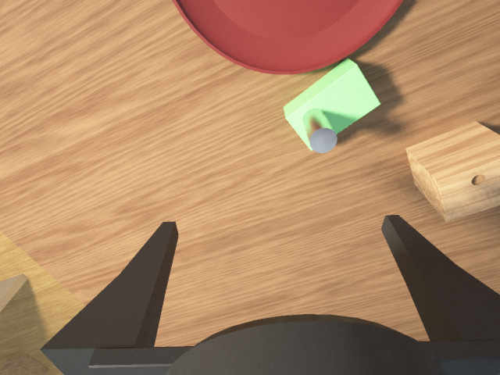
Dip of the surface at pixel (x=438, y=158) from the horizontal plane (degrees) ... 90°
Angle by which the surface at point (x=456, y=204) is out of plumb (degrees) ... 90°
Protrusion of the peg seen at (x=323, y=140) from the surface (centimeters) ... 4.2cm
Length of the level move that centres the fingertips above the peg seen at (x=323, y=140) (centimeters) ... 3.7cm
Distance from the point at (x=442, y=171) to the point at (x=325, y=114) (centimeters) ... 10.3cm
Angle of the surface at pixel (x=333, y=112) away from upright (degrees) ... 90°
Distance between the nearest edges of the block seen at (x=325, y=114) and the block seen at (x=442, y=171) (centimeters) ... 6.7cm
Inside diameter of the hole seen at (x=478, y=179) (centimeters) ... 1.0cm
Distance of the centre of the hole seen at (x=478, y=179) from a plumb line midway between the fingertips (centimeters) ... 15.9cm
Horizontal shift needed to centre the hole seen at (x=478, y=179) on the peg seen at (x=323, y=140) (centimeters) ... 13.0cm
